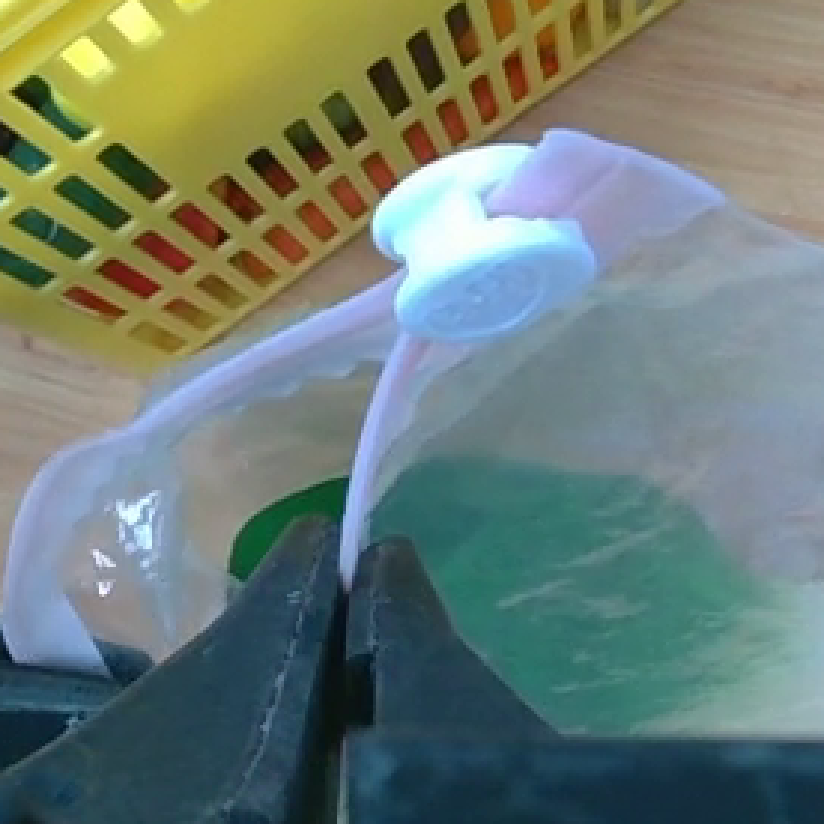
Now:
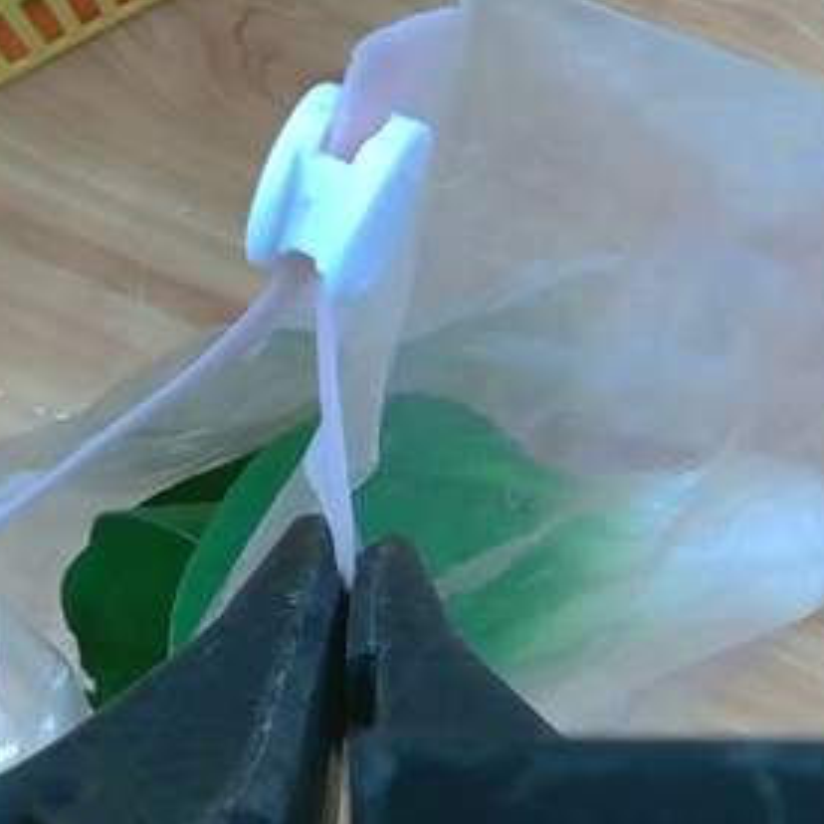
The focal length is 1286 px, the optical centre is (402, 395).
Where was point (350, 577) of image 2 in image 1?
on the gripper
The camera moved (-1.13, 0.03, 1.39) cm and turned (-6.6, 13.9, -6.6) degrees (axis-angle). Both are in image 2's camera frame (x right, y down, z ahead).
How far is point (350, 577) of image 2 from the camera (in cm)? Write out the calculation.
Match in image 1: it moves with the camera, so can't triangulate
Estimated depth ≈ 12.9 cm
